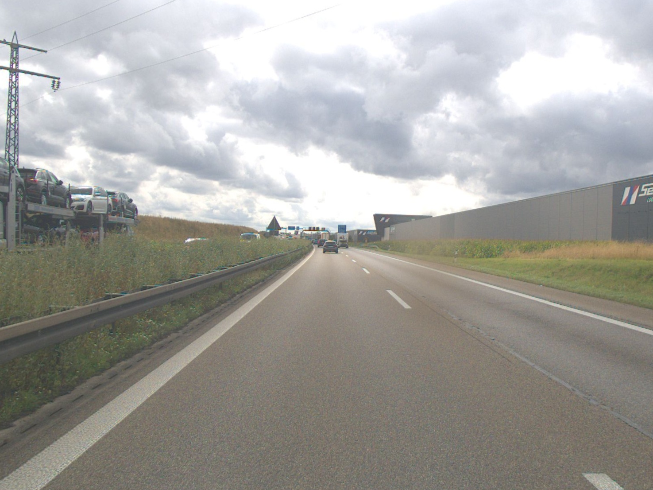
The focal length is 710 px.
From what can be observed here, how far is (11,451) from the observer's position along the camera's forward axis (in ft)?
17.5

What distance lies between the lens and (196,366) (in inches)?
353

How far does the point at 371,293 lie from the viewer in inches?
824

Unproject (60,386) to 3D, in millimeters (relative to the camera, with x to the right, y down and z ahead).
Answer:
(-2642, 1338, 7212)

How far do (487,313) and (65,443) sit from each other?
11422 millimetres

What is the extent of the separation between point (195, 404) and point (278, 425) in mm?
1152

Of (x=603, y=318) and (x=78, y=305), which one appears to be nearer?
(x=78, y=305)

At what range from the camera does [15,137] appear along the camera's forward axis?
58.1 meters

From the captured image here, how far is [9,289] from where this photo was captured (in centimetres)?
742

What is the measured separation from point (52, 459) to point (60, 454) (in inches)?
3.2

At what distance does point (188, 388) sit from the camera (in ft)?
24.6

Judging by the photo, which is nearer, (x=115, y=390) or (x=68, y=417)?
(x=68, y=417)

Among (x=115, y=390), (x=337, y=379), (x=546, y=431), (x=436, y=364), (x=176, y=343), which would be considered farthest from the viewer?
(x=176, y=343)

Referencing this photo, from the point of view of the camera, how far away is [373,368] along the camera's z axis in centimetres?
869

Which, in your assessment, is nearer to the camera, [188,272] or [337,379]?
[337,379]

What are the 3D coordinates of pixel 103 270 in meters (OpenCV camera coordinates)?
(-3.99, 0.42, 12.94)

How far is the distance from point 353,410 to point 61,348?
3.35 m

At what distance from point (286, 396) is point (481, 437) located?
2.21m

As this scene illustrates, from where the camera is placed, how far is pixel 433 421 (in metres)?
6.07

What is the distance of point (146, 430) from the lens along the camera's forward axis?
580 centimetres

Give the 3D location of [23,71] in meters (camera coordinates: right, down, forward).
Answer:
(-24.23, -13.21, 57.85)

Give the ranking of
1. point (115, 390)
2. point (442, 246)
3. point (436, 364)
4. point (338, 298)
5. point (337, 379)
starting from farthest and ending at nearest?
point (442, 246)
point (338, 298)
point (436, 364)
point (337, 379)
point (115, 390)

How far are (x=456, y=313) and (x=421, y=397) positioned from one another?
8.70 meters
